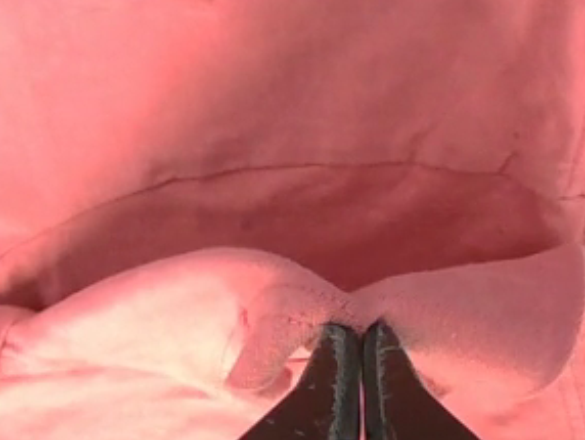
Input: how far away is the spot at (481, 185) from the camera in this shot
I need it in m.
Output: 0.258 metres
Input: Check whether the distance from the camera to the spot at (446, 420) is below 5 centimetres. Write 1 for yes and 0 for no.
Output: 0
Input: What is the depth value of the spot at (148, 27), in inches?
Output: 9.9 inches
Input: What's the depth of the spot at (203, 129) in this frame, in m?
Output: 0.266 metres
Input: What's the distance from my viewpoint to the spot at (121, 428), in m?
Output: 0.331 metres
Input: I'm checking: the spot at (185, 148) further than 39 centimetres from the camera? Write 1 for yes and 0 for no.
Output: 0
